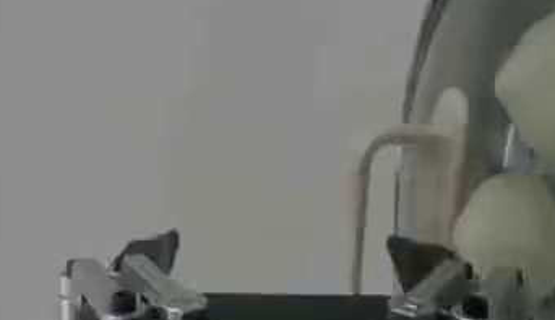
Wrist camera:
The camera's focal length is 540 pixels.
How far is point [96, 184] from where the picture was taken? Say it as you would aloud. fifty-six centimetres
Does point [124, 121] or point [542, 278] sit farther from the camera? point [124, 121]
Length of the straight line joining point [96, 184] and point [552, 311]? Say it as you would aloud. forty-three centimetres
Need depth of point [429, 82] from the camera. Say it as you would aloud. thirty-four centimetres
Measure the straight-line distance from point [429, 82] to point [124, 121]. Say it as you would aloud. thirty-four centimetres
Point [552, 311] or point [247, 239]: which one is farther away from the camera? point [247, 239]
